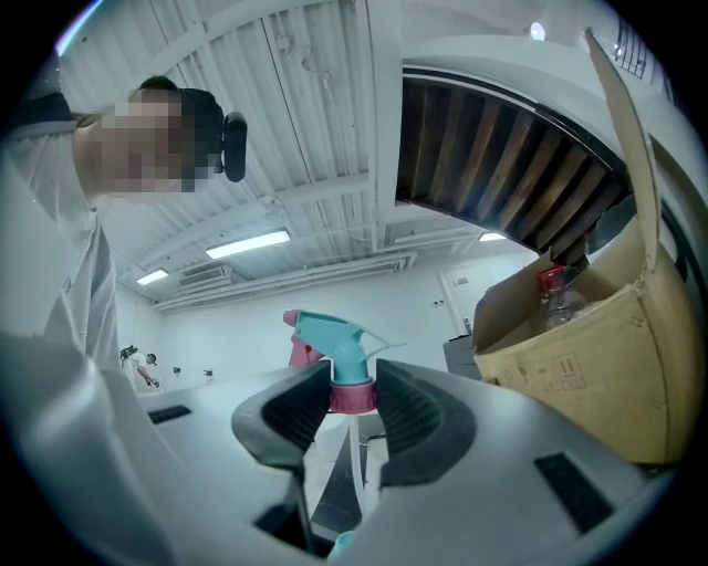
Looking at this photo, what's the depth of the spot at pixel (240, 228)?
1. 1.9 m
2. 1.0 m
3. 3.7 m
1
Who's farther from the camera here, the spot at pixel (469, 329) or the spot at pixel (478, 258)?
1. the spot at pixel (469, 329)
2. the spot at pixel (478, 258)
2
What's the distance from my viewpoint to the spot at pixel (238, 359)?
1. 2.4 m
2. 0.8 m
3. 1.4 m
1
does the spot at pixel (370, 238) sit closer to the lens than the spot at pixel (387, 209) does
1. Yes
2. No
2
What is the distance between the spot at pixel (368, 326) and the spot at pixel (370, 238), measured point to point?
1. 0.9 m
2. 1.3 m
2
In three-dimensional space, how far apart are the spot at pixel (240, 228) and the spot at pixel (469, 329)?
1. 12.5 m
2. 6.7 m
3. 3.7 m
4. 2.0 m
3
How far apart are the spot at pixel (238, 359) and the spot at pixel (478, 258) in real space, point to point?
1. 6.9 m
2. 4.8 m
2
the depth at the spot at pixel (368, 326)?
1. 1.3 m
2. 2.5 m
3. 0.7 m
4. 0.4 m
2
